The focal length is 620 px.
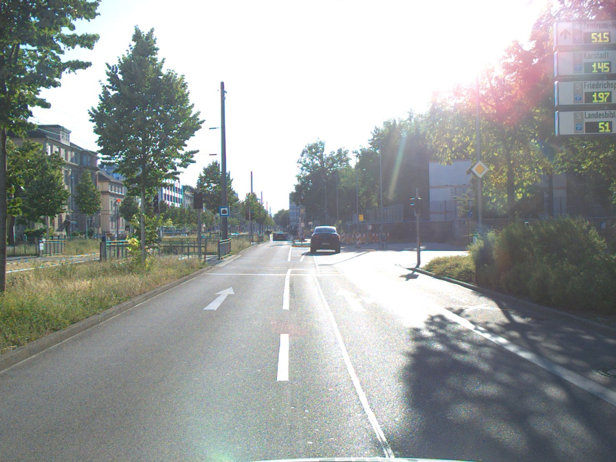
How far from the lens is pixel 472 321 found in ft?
35.2

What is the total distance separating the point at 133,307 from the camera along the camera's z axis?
12.3m

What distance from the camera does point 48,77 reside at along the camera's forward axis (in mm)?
9386

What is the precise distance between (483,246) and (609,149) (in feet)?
13.9

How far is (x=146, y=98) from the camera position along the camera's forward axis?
19.0 m

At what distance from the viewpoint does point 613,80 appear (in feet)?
45.4

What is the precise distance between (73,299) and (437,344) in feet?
20.9

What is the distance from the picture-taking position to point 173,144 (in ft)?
65.8

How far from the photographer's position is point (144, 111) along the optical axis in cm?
1953

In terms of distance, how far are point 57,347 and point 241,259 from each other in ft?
81.0

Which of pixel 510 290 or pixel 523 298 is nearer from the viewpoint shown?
pixel 523 298

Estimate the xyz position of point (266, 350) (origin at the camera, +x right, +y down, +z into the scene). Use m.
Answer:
(-0.53, 1.47, 8.10)

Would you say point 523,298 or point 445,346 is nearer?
point 445,346

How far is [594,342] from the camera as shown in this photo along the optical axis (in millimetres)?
8738

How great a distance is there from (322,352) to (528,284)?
733 centimetres

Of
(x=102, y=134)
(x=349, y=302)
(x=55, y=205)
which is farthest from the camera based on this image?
(x=55, y=205)

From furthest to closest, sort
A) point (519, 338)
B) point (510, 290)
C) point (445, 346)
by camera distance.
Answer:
point (510, 290) → point (519, 338) → point (445, 346)

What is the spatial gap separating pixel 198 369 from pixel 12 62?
586cm

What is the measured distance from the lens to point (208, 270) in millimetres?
23705

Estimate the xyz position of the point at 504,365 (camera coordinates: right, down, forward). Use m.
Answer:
(2.27, 1.48, 7.12)

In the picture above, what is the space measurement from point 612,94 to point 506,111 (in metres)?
10.3

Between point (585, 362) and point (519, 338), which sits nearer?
point (585, 362)

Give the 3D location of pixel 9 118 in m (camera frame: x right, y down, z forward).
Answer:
(-4.69, -1.68, 9.99)
